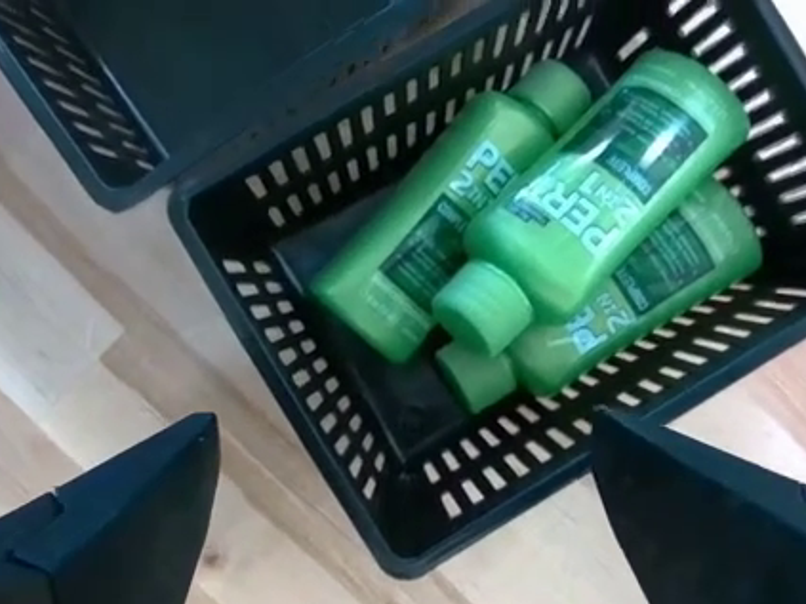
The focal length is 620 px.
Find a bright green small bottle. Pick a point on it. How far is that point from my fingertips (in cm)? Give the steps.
Where the fingertips would meet: pixel (421, 449), depth ≈ 10.9 cm
Bright green small bottle: pixel (700, 254), depth ≈ 17.4 cm
Forward = object depth − fingertip depth = 17.4 − 10.9 = 6.5 cm
Right of the fingertips ≈ 8.5 cm
Down from the fingertips ≈ -4.4 cm
Total distance = √(forward² + right² + down²) = √(6.5² + 8.5² + (-4.4)²) = 11.6 cm
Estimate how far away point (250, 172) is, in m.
0.156
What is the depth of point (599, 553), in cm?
20.6
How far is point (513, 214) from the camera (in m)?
0.153
